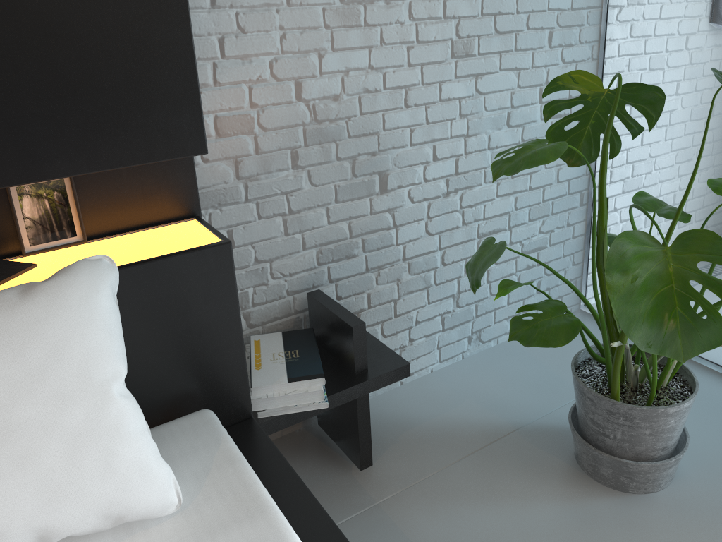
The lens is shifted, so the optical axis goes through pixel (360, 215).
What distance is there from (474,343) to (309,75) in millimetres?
1166

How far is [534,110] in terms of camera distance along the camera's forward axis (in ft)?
6.95

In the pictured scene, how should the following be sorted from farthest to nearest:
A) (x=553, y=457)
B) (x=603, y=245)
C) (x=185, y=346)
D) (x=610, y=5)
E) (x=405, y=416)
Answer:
(x=610, y=5)
(x=405, y=416)
(x=553, y=457)
(x=603, y=245)
(x=185, y=346)

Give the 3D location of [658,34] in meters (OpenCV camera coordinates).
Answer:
(0.97, -0.59, 2.02)

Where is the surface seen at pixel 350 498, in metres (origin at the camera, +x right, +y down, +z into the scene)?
(-0.03, 0.74, 1.63)

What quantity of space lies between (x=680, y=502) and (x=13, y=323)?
1.58 m

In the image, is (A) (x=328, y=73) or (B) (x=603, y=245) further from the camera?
(A) (x=328, y=73)

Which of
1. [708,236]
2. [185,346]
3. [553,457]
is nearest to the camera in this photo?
[708,236]

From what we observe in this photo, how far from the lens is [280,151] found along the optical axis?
1644 millimetres

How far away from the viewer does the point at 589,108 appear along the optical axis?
1643 millimetres

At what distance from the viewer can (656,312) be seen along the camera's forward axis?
3.45 feet

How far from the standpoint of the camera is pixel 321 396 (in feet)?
4.94

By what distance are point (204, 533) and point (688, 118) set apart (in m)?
1.84

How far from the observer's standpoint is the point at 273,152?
5.35 feet

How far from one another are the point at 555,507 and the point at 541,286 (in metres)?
0.95

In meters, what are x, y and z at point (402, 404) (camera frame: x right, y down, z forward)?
(0.13, 0.61, 2.00)

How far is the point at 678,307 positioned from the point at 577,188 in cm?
135

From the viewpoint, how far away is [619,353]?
1.50 meters

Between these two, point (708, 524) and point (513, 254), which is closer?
point (708, 524)

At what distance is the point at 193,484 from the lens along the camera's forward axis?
1.10m

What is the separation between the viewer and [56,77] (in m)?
1.15

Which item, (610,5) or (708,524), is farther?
(610,5)

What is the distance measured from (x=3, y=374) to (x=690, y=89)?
1996 millimetres
